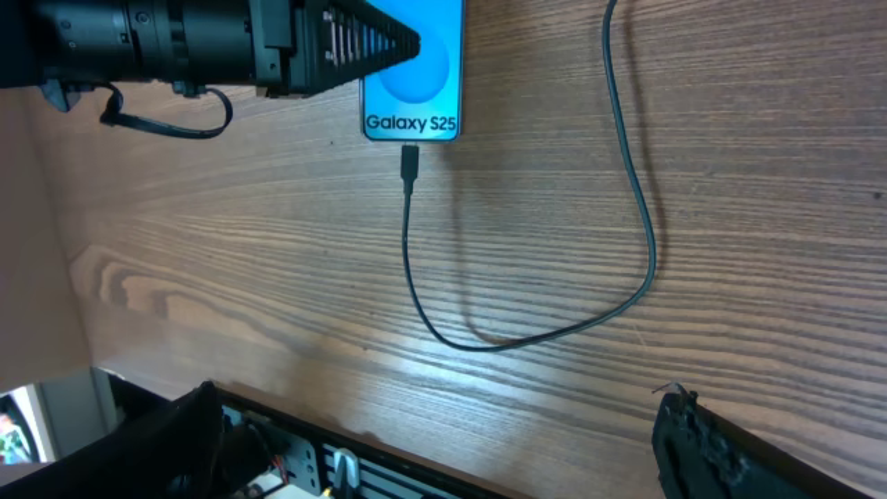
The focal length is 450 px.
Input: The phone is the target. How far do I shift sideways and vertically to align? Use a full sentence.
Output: To point right at the phone, I need to shift 2.1 cm to the left and 3.9 cm up.
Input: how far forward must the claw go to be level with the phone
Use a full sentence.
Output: The along-axis distance from the fingertips to the phone works out to 24.7 cm.
